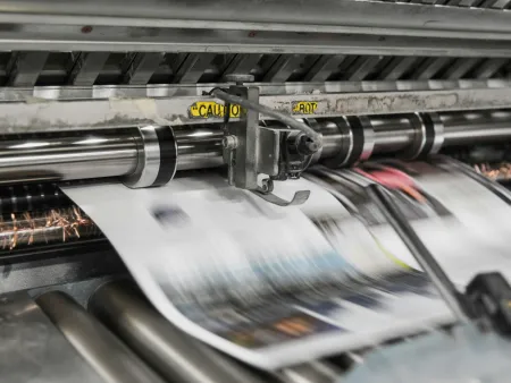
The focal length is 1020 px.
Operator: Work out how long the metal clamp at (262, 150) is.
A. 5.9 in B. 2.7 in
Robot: A
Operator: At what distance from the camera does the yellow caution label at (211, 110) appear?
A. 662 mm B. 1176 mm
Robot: B
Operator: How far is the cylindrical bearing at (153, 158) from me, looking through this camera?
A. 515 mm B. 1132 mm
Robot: B
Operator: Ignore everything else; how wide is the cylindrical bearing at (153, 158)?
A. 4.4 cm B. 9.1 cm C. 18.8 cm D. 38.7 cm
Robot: A
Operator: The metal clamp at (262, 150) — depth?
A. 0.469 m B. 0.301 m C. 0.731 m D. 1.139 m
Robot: D
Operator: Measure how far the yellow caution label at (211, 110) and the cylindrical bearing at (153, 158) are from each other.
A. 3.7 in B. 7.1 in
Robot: A
